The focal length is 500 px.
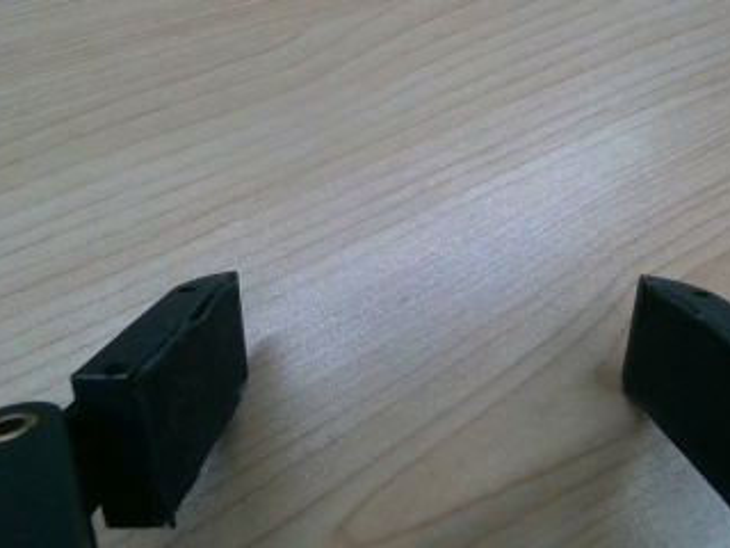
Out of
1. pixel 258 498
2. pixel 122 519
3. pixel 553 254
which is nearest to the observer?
pixel 122 519

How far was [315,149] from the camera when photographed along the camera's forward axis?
5.18 inches

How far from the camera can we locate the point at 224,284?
85 mm

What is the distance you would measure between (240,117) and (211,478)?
9.2 centimetres

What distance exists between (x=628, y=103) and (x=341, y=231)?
9.0 centimetres

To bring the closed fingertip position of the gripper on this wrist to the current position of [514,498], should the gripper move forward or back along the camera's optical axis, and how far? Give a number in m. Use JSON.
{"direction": "back", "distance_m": 0.022}

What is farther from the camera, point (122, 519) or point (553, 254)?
point (553, 254)

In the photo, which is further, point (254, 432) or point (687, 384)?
point (254, 432)

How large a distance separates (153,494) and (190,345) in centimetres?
2.0

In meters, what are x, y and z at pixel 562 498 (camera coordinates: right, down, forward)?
(0.037, 0.042, 0.090)

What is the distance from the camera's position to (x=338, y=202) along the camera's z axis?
0.405 feet

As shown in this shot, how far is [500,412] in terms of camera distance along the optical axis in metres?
0.098

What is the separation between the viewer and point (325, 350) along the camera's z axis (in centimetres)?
10.6

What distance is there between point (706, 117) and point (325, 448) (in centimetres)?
13.3

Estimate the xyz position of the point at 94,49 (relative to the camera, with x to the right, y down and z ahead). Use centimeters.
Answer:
(-8.2, -6.8, 15.3)

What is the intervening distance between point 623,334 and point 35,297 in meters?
0.131

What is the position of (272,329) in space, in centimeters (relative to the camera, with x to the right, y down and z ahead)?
(-2.0, 1.2, 10.9)

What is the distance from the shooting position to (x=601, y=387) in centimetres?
9.9

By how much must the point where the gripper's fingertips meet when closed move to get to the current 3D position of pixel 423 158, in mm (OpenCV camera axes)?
(0, -38, 16)

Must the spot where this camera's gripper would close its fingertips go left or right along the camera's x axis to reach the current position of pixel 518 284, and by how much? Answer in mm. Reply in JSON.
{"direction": "right", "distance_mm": 20}

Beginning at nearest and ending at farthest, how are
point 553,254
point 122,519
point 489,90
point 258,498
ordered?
point 122,519 → point 258,498 → point 553,254 → point 489,90

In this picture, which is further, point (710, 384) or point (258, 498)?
point (258, 498)

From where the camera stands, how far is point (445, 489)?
0.302 feet

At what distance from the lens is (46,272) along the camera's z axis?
0.385 ft

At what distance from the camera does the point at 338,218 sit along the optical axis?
0.398 ft

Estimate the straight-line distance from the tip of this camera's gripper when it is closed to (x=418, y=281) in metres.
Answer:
0.006

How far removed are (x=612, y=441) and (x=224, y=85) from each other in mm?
134
